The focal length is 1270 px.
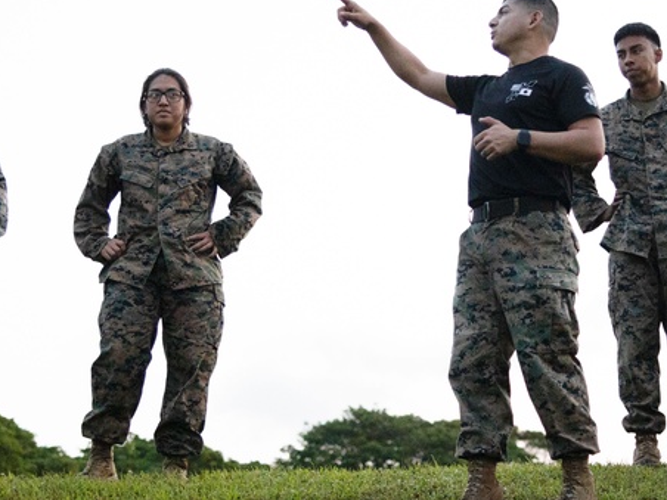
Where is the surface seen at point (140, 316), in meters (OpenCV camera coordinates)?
(-1.23, 0.42, 8.03)

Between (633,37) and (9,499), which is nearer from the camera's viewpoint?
(9,499)

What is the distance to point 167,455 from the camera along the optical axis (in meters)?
8.08

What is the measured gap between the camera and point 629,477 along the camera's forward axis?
7491mm

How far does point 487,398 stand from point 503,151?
114 centimetres

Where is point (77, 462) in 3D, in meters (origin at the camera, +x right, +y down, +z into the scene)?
(-6.46, 5.36, 31.60)

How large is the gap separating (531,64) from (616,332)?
11.2 ft

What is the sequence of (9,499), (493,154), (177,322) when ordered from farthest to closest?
(177,322)
(9,499)
(493,154)

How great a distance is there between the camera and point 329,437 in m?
34.7

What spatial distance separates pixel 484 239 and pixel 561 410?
85cm

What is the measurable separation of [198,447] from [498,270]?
312cm

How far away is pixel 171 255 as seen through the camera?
807 centimetres

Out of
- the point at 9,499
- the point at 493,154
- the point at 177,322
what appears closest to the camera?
the point at 493,154

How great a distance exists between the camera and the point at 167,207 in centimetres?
818

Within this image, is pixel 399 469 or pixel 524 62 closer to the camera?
pixel 524 62

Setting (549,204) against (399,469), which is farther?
(399,469)

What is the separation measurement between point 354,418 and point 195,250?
27326 mm

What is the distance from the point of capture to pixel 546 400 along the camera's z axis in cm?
571

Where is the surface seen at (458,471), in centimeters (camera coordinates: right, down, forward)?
(82, 146, 837)

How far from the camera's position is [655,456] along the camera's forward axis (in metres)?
8.79

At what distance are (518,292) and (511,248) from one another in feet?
0.69

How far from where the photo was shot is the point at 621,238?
8.90 m

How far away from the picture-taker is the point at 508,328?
19.1 ft
